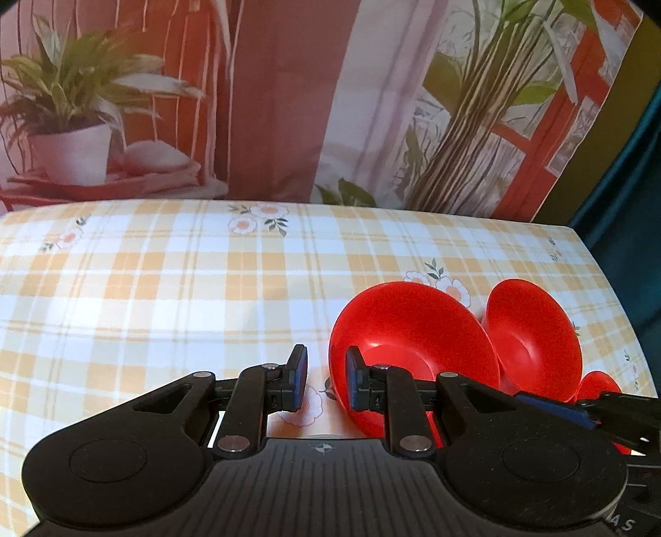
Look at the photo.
The point at [383, 249] is less than 200 millimeters from camera, true? Answer: No
What's nearer the camera in this picture, the point at [522, 224] or the point at [416, 83]? Answer: point at [416, 83]
How far are the point at [416, 83] and the point at [559, 244] from each other (millimetres)? Leave out the unit. Answer: 348
Please tell me the depth of the point at [490, 310] as seen from the camera. [millimetres] Leave out the unit. Answer: 232
